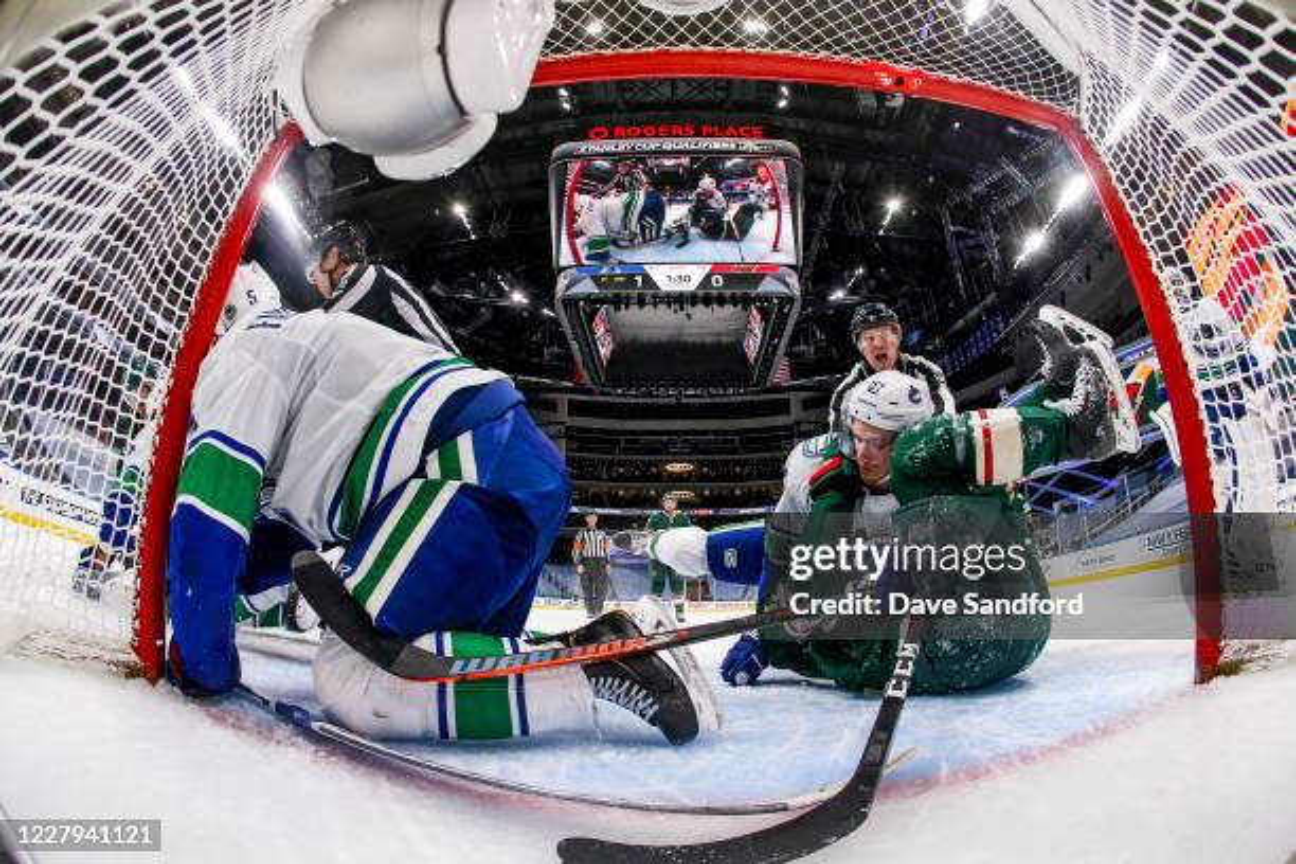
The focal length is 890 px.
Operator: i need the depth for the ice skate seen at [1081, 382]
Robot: I'd say 68.2 in.
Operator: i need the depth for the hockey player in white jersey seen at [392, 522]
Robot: I'd say 64.1 in.
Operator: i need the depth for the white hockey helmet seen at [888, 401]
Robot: I'd say 78.9 in.
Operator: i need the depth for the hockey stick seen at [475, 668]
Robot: I'd say 58.9 in.
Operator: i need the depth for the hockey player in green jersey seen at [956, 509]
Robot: I'd say 69.4 in.
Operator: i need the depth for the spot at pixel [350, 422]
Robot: I'd say 67.4 in.
